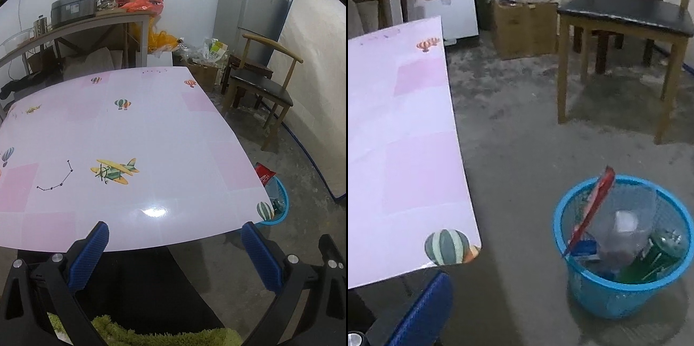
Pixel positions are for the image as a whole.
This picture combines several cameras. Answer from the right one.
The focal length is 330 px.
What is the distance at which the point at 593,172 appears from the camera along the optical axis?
35.41 inches

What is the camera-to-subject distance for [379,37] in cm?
53.4

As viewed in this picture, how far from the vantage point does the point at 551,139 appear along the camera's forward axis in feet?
3.34

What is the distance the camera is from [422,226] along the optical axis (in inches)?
8.69

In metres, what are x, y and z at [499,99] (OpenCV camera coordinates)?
(-0.084, -0.276, 1.214)

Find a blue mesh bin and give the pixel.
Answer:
[625,289]

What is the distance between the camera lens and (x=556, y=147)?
98.7cm

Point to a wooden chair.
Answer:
(631, 19)

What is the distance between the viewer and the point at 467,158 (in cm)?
97.7

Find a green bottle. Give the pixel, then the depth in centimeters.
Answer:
[652,264], 47.9 centimeters

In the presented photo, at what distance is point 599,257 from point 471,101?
0.87m

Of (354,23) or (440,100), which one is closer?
(440,100)

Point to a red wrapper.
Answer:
(596, 202)

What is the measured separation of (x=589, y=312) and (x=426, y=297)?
592mm

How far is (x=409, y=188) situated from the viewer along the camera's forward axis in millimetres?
250

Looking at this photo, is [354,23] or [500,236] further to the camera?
[354,23]

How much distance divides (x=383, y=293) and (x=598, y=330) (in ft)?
1.56

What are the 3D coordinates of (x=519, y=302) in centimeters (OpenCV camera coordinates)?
(-1.1, 26.7, 64.1)

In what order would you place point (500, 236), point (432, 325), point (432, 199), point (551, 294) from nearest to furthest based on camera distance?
point (432, 325)
point (432, 199)
point (551, 294)
point (500, 236)

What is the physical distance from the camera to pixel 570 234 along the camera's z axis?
568 mm

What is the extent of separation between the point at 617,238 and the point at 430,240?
1.209ft

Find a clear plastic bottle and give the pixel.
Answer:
(625, 226)
